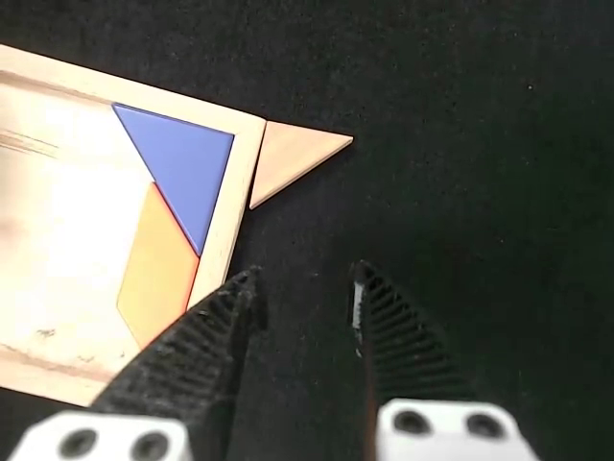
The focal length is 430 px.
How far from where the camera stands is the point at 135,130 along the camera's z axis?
0.172 m

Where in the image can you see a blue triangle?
[186, 162]

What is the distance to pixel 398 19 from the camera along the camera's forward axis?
18.4 centimetres

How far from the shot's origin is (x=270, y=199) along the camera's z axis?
6.91 inches

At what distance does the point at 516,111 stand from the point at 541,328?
9.0 cm

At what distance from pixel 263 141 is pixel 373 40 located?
0.211 feet

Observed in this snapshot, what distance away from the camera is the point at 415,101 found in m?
0.182

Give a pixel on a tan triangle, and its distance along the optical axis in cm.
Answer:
[289,158], 17.1 cm

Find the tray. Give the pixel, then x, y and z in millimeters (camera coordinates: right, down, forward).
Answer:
(231,230), at (-27, 3, 167)

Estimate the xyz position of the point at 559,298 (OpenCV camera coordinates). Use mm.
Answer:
(106, 30, 180)

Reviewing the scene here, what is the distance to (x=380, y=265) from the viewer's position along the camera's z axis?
0.579ft

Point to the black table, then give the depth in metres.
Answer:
(480, 114), 0.183 metres

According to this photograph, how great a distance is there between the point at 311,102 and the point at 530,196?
0.099 meters

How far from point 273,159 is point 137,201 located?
0.056m

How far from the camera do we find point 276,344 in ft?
0.566

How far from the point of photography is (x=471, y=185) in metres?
0.181

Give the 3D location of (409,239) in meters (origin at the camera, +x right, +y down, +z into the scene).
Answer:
(0.044, 0.006, 0.178)

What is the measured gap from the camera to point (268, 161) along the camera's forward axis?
0.558ft
